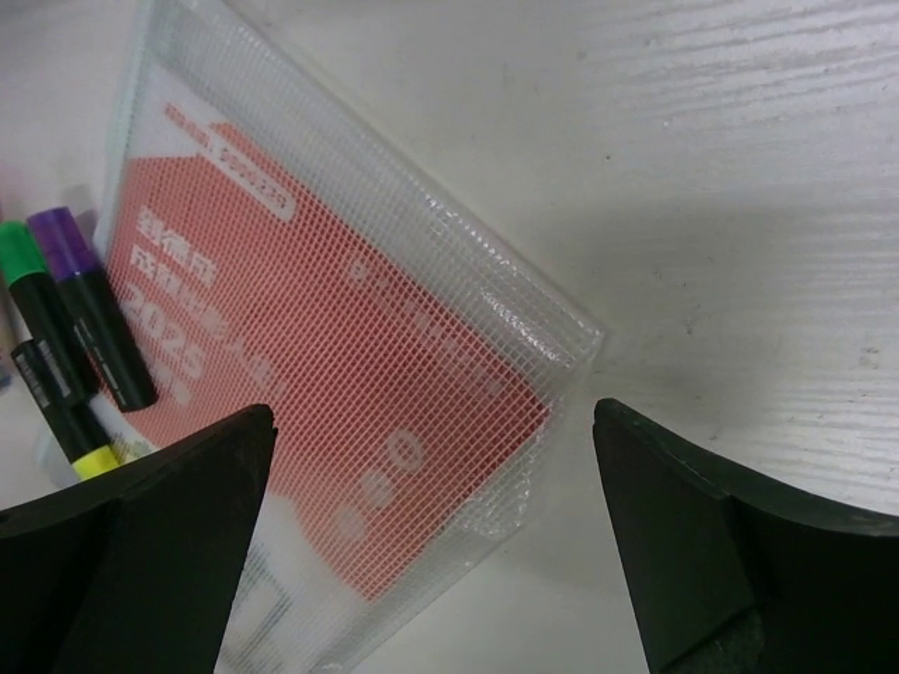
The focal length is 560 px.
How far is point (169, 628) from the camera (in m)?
0.09
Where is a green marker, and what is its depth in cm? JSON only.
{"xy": [33, 288], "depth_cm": 29.5}
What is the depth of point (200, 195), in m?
0.24
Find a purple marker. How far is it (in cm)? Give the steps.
Location: (76, 270)
Endpoints: (50, 211), (137, 409)
Size in pixels = √((137 - 50)² + (409 - 211)²) = 216 px
Physical size ≈ 10.3 cm
Distance from the camera = focal length × physical size / size in pixels = 560 × 10.3 / 216 = 26.7 cm
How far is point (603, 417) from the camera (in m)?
0.14
